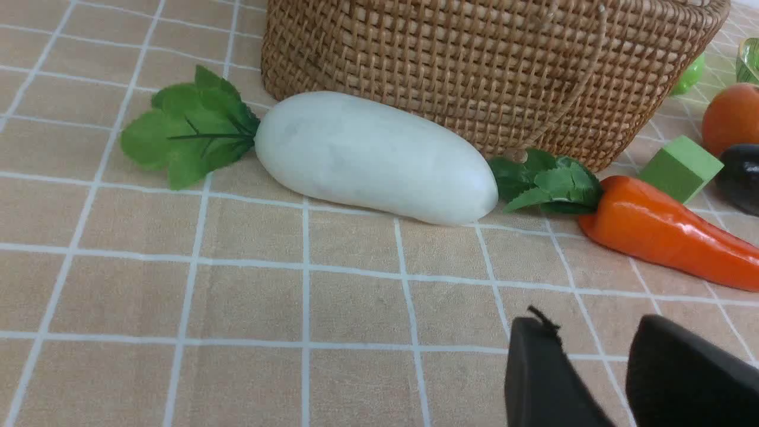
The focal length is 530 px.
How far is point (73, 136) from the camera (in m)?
0.277
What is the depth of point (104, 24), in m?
0.356
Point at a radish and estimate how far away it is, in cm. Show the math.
Location: (373, 158)
Edges: (367, 207), (392, 107)
Apparent size = √((392 - 367)² + (207 - 107)²) = 103 px
Physical size ≈ 5.5 cm
Depth = focal length × physical size / apparent size = 530 × 5.5 / 103 = 28.3 cm
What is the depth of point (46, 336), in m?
0.201
